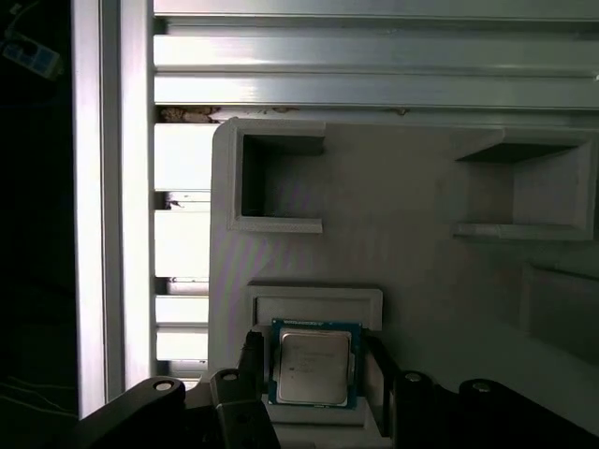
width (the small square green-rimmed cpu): 3.6cm
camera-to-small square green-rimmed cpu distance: 15.4cm
